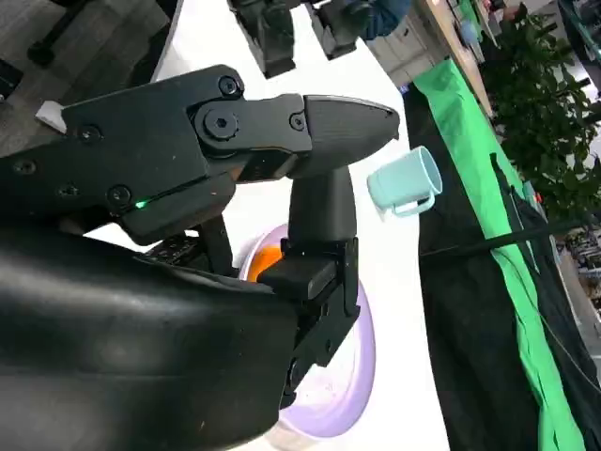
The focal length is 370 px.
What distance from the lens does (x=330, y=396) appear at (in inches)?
13.35

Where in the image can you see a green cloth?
(516, 266)

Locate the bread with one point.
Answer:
(264, 262)

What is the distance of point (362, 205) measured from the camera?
55.3 centimetres

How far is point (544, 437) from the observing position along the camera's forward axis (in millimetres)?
674

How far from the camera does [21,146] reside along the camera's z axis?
84.3 centimetres

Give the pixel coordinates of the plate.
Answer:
[347, 377]

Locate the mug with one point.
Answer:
[404,183]
